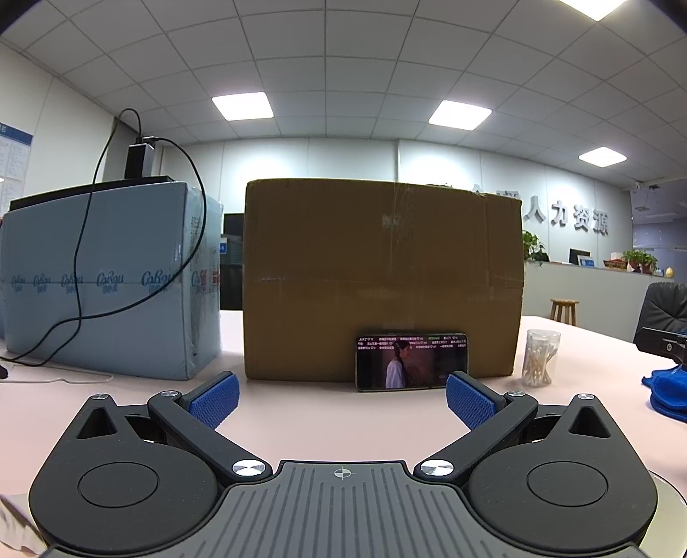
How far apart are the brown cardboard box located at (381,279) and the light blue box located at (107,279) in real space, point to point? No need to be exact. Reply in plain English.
distance from the brown cardboard box located at (381,279) to the light blue box located at (107,279) is roughly 414 millimeters
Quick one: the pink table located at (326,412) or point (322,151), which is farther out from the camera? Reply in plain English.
Checking point (322,151) against the pink table located at (326,412), the farther from the camera turns out to be point (322,151).
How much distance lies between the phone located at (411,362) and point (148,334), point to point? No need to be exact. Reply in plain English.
Measured in 3D, the distance from the phone located at (411,362) to point (148,334) is 384 millimeters.
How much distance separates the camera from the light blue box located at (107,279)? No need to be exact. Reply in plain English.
In camera coordinates, the light blue box located at (107,279) has a depth of 387 millimeters.
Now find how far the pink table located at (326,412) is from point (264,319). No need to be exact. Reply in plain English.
The distance of point (264,319) from the pink table located at (326,412) is about 160 millimeters.
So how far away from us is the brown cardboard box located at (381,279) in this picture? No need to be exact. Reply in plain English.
The z-distance from the camera to the brown cardboard box located at (381,279) is 447 millimeters.
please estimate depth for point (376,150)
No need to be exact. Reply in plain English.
Point (376,150) lies at roughly 4168 millimeters from the camera.
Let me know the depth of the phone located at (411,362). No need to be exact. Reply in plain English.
Seen from the camera, the phone located at (411,362) lies at a depth of 437 millimeters.
